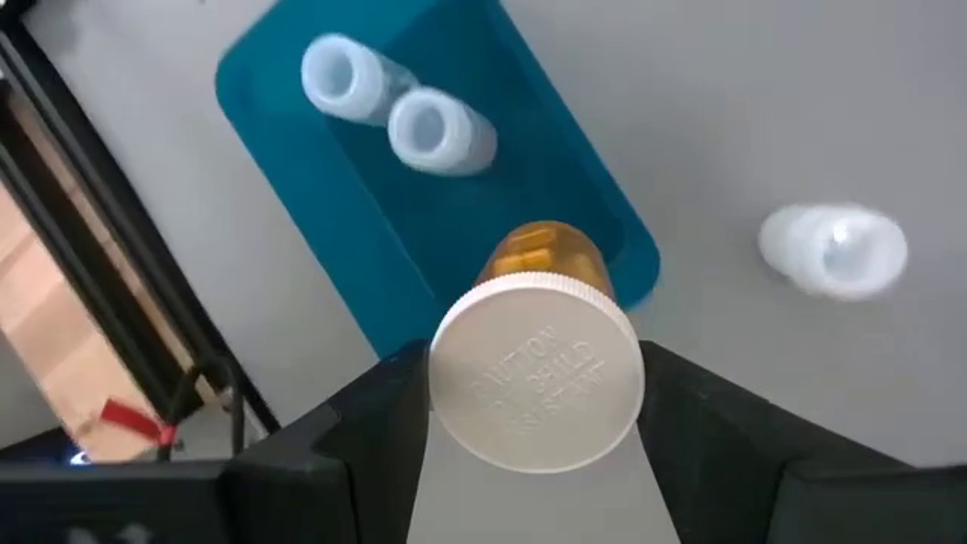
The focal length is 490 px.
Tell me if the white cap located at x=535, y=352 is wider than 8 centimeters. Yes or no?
No.

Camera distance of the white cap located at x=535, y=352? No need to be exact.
8 centimeters.

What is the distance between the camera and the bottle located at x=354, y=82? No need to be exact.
21 centimeters.

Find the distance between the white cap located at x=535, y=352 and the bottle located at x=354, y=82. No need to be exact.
17 centimeters.

